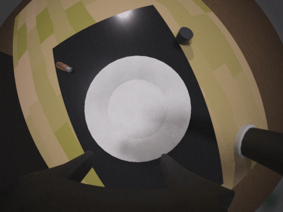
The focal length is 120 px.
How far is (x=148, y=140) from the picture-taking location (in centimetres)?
20.8

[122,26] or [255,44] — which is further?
[255,44]

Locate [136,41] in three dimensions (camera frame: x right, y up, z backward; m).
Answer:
(-0.010, 0.129, -0.214)

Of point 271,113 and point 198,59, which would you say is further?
point 271,113

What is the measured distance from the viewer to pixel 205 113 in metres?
0.217

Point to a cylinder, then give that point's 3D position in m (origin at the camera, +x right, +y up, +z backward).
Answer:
[184,35], at (0.081, 0.133, -0.188)

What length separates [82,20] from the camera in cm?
21.2

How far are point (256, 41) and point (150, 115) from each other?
8.679 ft

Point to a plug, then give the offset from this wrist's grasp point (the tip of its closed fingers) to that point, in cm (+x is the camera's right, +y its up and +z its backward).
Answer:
(64,67), offset (-14.3, 13.2, -9.2)

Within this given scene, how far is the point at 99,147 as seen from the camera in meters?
0.213

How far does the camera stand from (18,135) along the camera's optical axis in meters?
0.299

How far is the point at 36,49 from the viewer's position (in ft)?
0.686

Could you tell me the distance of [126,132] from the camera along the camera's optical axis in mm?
210

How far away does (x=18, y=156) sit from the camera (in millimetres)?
254

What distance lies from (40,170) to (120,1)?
26.60 inches

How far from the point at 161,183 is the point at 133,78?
0.224 meters

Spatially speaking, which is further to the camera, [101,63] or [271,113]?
[271,113]

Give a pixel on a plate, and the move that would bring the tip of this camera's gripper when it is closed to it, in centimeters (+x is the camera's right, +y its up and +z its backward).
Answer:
(137, 109), offset (0.8, 4.8, -10.5)

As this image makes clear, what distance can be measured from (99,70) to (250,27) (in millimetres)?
2761

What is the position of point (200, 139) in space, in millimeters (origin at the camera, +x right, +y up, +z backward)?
(123, -68, -217)
